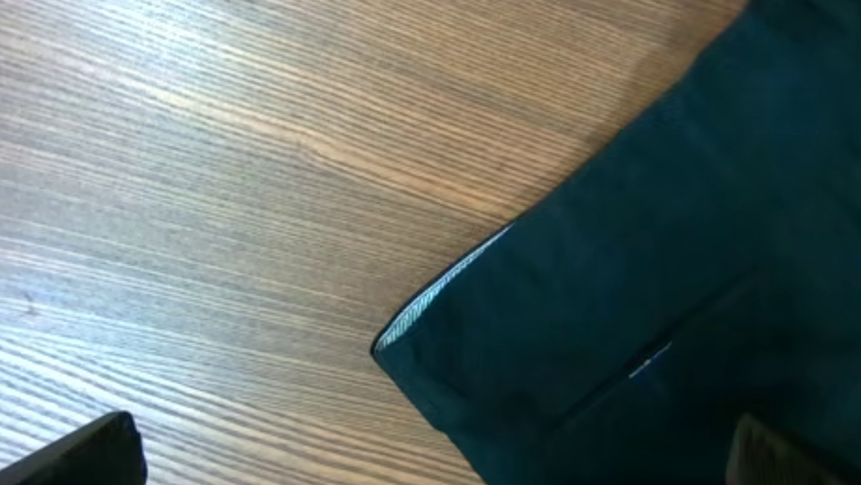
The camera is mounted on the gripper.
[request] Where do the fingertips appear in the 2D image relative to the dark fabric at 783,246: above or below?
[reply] below
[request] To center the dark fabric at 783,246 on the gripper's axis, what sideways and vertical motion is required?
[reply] right: 16.6 cm and down: 6.4 cm
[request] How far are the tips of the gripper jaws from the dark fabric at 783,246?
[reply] 25.9 cm
